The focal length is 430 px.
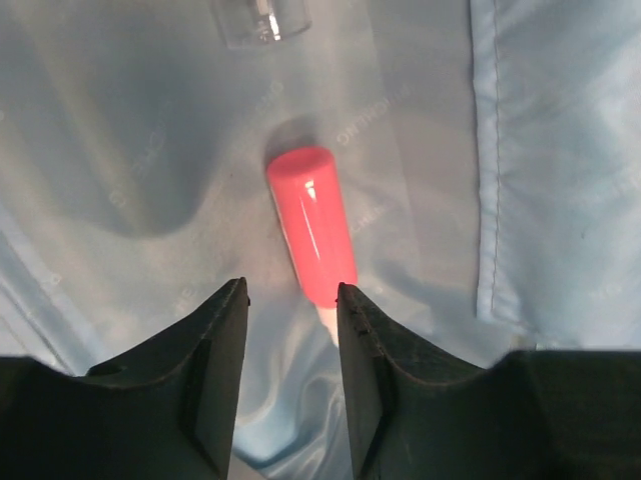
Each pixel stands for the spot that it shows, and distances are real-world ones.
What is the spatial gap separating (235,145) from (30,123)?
7.8 centimetres

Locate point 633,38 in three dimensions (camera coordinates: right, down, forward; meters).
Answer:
(0.099, -0.064, 0.142)

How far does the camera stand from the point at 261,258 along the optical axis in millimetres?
218

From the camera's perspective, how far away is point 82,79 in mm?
141

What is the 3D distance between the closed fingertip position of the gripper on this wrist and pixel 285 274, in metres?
0.08

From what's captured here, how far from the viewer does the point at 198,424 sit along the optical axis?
0.262 feet

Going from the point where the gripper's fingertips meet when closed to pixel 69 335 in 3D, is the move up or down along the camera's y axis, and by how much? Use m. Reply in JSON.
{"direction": "down", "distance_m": 0.020}

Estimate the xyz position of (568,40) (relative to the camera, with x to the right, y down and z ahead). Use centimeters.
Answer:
(8.5, -6.8, 15.2)

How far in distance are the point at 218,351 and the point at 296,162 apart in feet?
0.40

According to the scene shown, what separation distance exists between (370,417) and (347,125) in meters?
0.16

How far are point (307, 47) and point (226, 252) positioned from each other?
0.327ft

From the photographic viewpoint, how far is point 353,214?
24.4 centimetres

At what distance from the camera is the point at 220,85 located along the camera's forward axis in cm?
17.6

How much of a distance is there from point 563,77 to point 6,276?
0.21 metres

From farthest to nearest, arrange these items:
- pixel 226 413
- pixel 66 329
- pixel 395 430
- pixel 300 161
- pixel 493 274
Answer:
pixel 493 274, pixel 300 161, pixel 66 329, pixel 226 413, pixel 395 430

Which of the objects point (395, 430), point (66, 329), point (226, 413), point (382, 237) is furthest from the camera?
point (382, 237)

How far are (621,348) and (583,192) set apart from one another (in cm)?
9.4

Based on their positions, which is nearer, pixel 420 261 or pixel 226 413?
pixel 226 413

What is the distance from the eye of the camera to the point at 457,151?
0.21 m

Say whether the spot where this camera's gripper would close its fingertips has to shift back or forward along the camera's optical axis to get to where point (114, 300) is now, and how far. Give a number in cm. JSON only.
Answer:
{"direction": "forward", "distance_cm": 2.6}

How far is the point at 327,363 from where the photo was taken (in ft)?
0.90

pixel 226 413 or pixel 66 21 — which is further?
pixel 66 21

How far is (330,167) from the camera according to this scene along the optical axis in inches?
7.97

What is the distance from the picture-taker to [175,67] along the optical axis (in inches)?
6.34

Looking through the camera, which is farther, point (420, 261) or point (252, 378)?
point (420, 261)

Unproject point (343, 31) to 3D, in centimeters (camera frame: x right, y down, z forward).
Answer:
(1.0, -9.4, 19.4)

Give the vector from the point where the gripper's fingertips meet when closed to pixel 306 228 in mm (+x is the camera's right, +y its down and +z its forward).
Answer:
(4, -24, 63)
